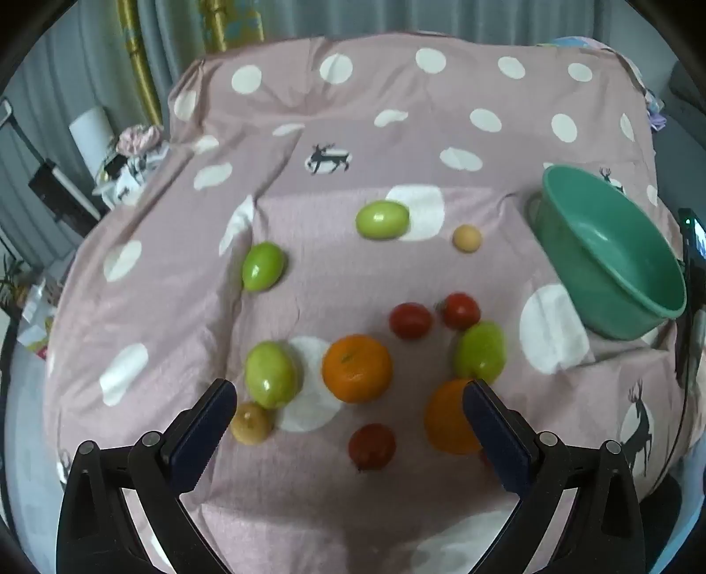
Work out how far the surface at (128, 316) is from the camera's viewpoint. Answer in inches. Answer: 8.7 in
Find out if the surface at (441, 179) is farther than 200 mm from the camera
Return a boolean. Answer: True
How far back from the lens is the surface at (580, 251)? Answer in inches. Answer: 6.0 in
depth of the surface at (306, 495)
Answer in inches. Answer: 5.4 in
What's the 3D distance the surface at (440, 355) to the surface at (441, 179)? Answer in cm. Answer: 24.2 cm
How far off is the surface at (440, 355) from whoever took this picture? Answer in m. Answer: 0.189 m
